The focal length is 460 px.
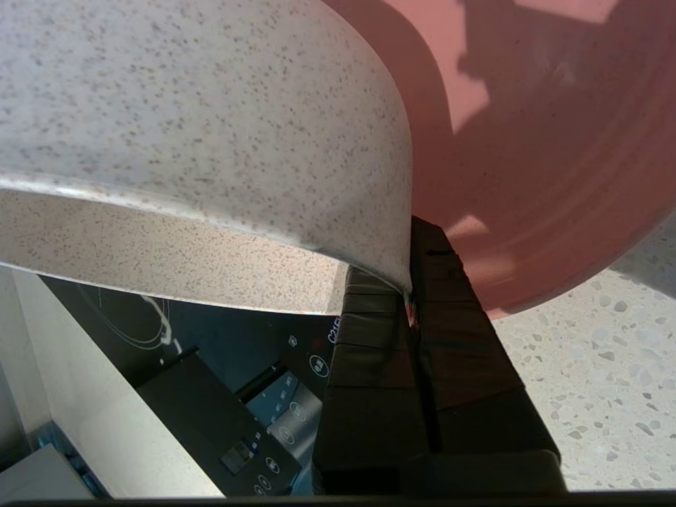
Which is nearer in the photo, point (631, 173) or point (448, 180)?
point (631, 173)

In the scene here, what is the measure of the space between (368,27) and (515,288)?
0.300 feet

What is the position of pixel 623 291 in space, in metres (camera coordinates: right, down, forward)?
(0.081, 0.011, 0.127)

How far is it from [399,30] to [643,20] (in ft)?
0.213

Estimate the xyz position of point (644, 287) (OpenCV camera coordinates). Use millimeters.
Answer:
(84, 9, 122)

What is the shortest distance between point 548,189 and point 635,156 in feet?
0.079

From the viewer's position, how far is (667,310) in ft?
0.397

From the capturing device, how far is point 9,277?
1.889ft

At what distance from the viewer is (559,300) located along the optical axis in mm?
142

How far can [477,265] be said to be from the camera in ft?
0.482

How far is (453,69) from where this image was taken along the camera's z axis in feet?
0.440

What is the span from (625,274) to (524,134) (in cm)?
4.8

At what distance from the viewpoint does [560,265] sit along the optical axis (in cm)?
12.0

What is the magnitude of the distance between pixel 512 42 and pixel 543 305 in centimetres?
7.9

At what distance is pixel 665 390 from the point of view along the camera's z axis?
0.130m

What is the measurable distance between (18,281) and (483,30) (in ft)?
2.035

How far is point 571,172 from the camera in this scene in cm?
12.3

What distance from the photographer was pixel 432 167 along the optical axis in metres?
0.152

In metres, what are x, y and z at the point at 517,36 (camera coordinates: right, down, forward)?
(0.047, -0.057, 0.119)
